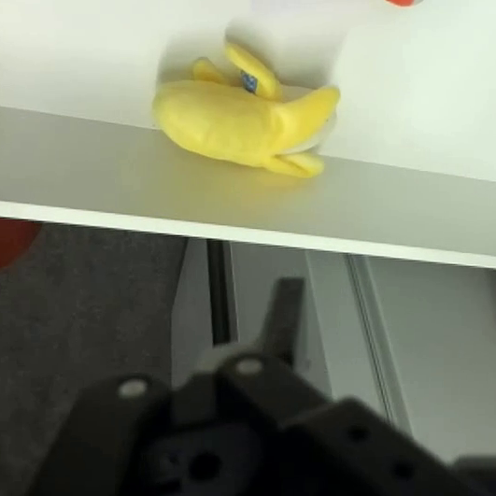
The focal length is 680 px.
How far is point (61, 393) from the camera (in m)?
1.53
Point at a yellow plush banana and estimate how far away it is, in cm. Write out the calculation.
Position in the image: (224, 116)
Edge pixels: (161, 86), (330, 127)
Apparent span = sqrt((330 - 161)**2 + (127 - 86)**2) = 174 px
Actual span ~ 11.4 cm
Depth = focal length * actual span / apparent span = 680 * 11.4 / 174 = 44.6 cm
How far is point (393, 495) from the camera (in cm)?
8.1
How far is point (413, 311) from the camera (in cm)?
56.7
